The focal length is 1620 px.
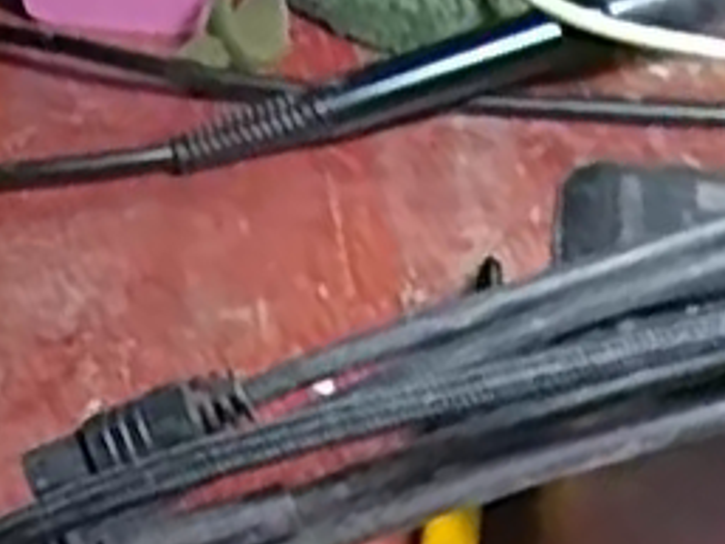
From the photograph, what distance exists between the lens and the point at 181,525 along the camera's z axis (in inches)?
8.37

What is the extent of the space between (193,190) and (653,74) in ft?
0.364

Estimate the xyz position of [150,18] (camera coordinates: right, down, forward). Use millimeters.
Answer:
(-52, -63, 398)

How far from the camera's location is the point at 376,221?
0.343m

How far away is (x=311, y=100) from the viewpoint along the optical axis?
13.68 inches

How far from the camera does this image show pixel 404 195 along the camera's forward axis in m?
0.350

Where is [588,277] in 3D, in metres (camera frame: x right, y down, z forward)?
(0.032, 0.001, 0.236)

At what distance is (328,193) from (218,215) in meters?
0.024

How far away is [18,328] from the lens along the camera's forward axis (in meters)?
0.315

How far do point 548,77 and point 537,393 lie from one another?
0.502ft

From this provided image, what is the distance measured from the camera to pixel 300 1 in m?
0.392

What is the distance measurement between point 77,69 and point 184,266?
0.225ft

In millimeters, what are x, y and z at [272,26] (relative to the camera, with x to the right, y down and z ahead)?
(-22, -60, 392)

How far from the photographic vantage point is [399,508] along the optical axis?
0.709ft

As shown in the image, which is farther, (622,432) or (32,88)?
(32,88)

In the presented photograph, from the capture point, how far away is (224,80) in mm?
372

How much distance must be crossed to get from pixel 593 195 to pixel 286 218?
9.3cm

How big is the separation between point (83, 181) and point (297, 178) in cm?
4.6

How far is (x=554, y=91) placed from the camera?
0.366m

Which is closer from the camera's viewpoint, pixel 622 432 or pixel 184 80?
pixel 622 432
